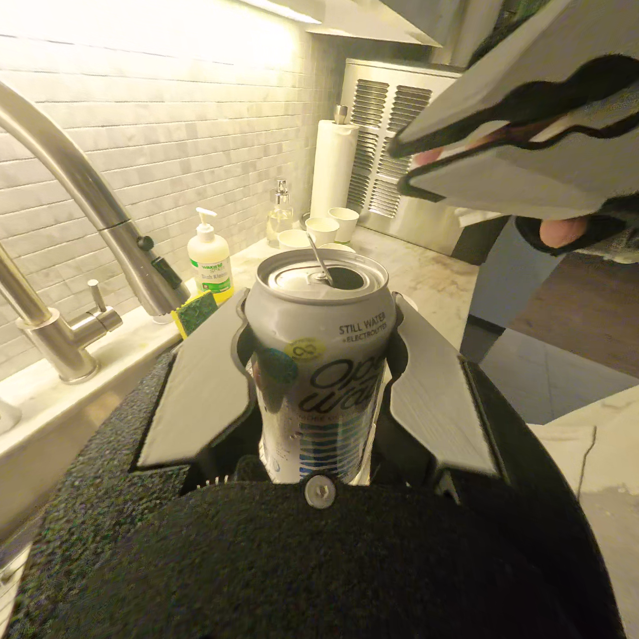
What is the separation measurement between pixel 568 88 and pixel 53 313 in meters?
0.533

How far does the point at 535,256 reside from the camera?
1584 mm

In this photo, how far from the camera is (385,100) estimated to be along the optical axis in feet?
2.439

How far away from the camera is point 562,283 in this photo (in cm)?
267.4

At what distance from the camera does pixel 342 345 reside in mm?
93

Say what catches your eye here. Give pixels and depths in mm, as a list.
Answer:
- white tile backsplash (138, 121): 426 mm
- pale marble counter (415, 276): 776 mm

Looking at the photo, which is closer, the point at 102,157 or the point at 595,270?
the point at 102,157

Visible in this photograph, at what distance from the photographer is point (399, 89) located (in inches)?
28.14

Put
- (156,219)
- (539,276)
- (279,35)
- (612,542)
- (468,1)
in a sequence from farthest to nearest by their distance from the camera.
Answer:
(539,276)
(468,1)
(279,35)
(156,219)
(612,542)

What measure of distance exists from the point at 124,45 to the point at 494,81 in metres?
0.541

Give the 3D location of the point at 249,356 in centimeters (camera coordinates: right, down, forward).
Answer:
(-2.9, 1.5, 11.0)

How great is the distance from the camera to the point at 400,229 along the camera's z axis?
0.923 meters

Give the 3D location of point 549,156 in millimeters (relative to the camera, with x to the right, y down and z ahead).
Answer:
(68, -48, 79)

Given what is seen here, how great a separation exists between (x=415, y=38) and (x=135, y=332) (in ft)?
2.461

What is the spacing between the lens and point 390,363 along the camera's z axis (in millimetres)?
108

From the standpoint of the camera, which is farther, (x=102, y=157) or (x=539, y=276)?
(x=539, y=276)

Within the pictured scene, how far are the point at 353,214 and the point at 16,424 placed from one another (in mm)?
810

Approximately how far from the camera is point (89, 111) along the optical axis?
37.2 centimetres
